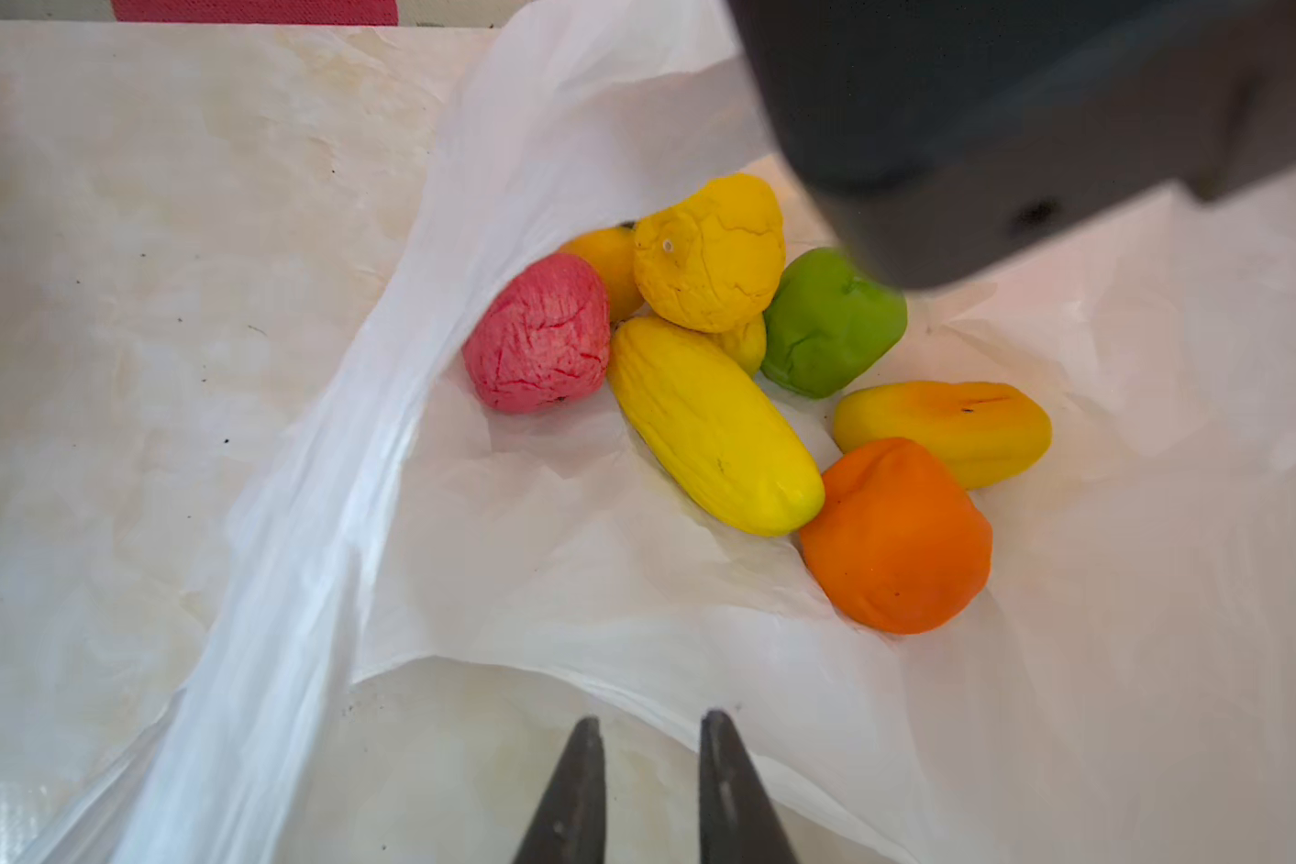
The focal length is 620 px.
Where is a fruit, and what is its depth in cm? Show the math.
Location: (714, 425)
Edge pixels: (622, 323), (797, 527)
Size in pixels = √((797 − 622)² + (527 − 323)²) = 269 px
Actual size ≈ 11.7 cm
Depth = focal length × actual size ÷ size in pixels = 620 × 11.7 ÷ 269 = 27.0 cm
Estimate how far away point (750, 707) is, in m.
0.24
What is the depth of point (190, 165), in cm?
32.0
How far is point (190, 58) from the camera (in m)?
0.37
